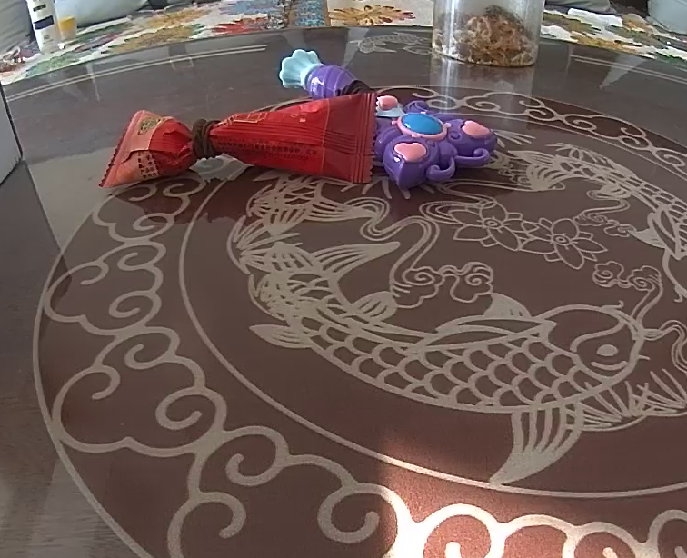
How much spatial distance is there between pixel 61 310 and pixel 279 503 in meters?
0.113

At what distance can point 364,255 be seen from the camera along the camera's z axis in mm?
194

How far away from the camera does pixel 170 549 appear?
112 millimetres

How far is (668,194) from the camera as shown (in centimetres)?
24.2

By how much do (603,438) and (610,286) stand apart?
6.9 cm

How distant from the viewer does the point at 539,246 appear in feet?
0.653

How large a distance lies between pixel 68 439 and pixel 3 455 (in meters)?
0.022

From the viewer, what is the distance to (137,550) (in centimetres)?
11.2

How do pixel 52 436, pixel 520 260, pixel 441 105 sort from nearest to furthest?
pixel 52 436 < pixel 520 260 < pixel 441 105

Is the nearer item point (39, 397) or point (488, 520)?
point (488, 520)

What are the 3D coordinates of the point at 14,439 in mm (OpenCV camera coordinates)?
(-96, 40, 138)

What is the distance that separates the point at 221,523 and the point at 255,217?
0.128 metres

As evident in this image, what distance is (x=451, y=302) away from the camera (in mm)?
175

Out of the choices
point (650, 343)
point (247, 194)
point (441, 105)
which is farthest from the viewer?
point (441, 105)

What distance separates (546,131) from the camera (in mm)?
289

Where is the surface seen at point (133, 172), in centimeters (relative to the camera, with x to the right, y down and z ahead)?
(-9.3, -5.2, 24.0)

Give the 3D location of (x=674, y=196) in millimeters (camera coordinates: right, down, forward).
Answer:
(158, -50, 240)

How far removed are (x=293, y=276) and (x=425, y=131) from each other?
0.305ft

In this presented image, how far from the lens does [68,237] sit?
0.219 metres

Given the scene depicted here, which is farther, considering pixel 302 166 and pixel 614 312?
pixel 302 166

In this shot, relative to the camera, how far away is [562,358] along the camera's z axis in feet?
0.508

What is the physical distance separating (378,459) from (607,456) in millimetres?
60

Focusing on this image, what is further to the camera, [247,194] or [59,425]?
[247,194]
